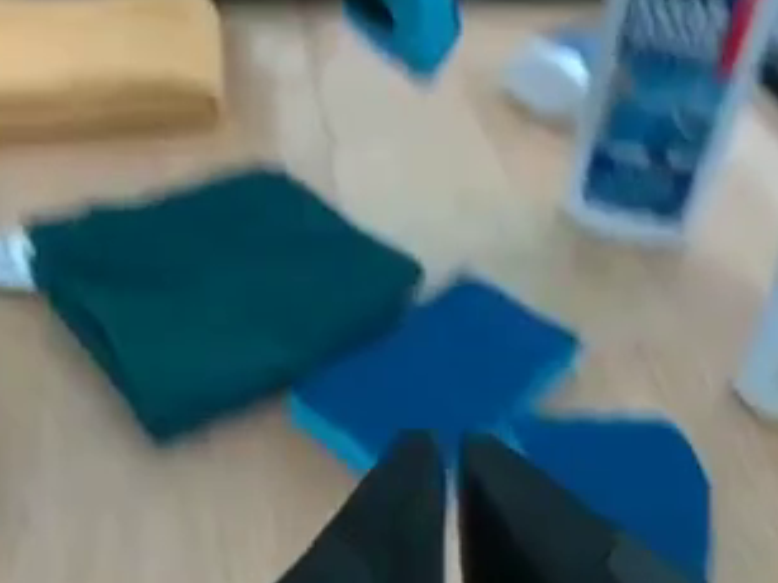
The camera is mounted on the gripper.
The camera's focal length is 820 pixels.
[request] If the robot picked up the blue sponge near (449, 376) and carried it over to the dark green cloth near (219, 287), would it move up or down in the image?
A) up
B) down
[reply] A
[request] Is the dark green cloth near (219, 287) to the right of the blue sponge or to the left of it, in the image?
A) left
B) right
[reply] A
[request] Is the dark green cloth near (219, 287) narrower than a width of 7 inches?
A) No
B) Yes
[reply] B
